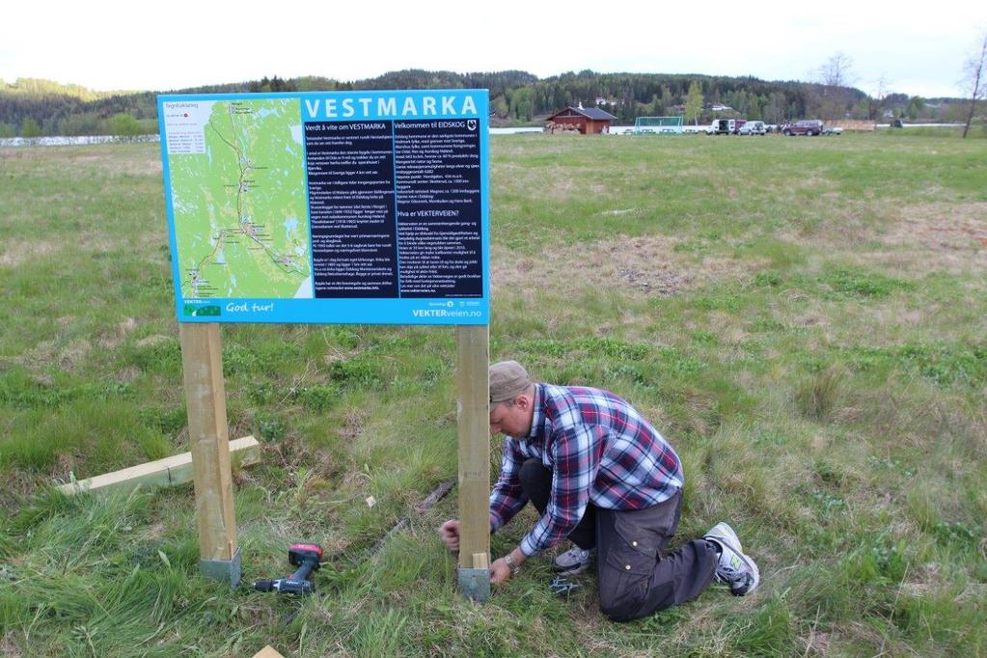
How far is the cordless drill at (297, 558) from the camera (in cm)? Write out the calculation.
Opposite edges: (252, 584), (314, 584)
Real span ~ 29.5 cm
Span in pixels = 314 - 252 = 62 px
Focal length ~ 730 px
Depth = focal length * real span / span in pixels = 730 * 29.5 / 62 = 347.3 cm
